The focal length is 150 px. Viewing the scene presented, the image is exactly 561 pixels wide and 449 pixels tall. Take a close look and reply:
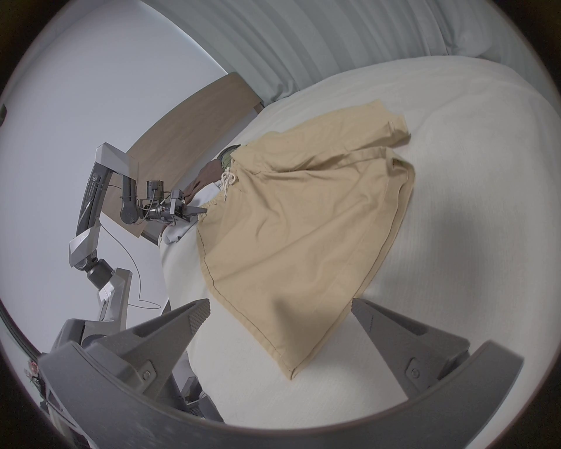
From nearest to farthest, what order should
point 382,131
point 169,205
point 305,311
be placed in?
point 305,311 < point 382,131 < point 169,205

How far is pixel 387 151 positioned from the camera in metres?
0.13

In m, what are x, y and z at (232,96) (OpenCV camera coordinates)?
(-0.402, -1.086, 1.009)

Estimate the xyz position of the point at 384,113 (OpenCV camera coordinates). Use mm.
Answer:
(197, -210, 208)

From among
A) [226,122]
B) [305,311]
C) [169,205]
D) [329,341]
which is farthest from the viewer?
[226,122]

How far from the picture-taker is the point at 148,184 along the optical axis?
14.52 inches

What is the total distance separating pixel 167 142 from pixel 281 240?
3.637 feet

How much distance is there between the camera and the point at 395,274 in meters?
0.10

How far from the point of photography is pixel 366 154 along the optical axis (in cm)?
16.3

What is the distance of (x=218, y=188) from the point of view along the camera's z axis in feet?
1.61

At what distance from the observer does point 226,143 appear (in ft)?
3.52

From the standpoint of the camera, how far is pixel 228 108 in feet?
3.34

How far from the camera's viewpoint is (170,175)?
83.1 centimetres

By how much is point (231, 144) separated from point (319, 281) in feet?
3.26

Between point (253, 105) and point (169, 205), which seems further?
point (253, 105)

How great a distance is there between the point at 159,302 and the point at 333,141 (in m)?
1.41

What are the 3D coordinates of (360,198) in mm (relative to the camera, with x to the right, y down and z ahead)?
(87, -29, 152)

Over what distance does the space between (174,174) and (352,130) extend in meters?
1.04

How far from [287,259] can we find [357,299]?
92mm

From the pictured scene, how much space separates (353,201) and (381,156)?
0.06 m

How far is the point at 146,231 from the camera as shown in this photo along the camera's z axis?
791 mm

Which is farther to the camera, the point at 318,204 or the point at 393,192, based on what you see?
the point at 318,204

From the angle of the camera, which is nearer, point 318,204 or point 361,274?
point 361,274
